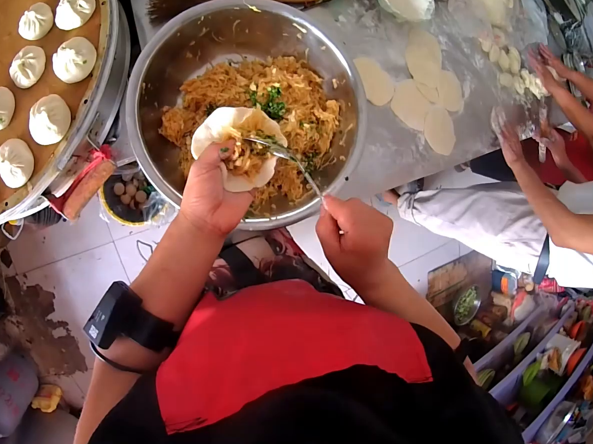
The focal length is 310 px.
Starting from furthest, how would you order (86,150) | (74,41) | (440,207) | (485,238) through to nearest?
(440,207)
(485,238)
(86,150)
(74,41)

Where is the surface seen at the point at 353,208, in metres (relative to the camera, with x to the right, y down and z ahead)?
(0.056, -0.013, 0.297)

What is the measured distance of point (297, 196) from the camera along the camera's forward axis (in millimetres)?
485

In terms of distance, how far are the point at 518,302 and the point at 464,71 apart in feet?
7.21

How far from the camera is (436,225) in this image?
3.555 ft

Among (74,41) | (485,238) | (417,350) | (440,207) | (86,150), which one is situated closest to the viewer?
(417,350)

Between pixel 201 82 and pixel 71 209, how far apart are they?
11.44 inches

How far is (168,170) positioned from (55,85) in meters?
0.23

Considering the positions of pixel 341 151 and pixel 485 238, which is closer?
pixel 341 151

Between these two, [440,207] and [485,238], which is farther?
[440,207]

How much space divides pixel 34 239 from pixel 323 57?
145.5 centimetres

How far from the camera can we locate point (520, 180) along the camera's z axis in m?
0.66

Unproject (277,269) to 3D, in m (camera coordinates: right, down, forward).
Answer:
(-0.029, 0.074, 0.469)

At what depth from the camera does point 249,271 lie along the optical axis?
43.8 cm

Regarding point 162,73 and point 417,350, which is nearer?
point 417,350

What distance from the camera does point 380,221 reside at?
1.050 feet

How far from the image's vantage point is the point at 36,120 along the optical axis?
0.927 feet

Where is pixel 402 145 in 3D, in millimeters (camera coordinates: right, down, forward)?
(231, -163, 621)

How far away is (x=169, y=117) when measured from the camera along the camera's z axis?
1.383 ft

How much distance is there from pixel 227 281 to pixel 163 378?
0.24 metres

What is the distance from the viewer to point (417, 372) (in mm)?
198

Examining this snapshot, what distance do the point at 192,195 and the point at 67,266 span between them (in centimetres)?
134.0

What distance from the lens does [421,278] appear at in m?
1.81
